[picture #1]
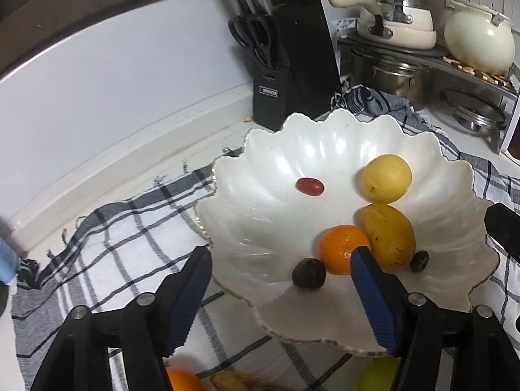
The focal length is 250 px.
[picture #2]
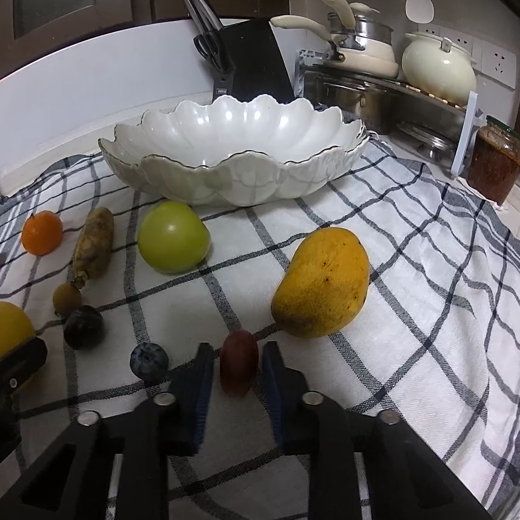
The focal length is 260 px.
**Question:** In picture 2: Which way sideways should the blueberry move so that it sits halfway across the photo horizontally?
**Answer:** right

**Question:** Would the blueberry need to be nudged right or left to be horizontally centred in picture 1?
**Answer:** left

